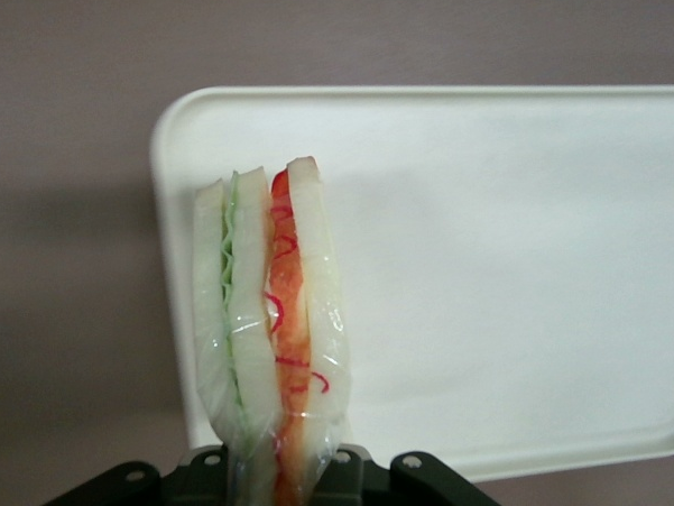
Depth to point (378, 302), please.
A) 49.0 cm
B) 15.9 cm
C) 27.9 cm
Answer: C
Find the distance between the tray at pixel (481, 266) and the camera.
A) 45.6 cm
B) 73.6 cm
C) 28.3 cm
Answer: C
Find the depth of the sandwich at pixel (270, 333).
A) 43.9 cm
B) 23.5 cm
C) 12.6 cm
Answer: C
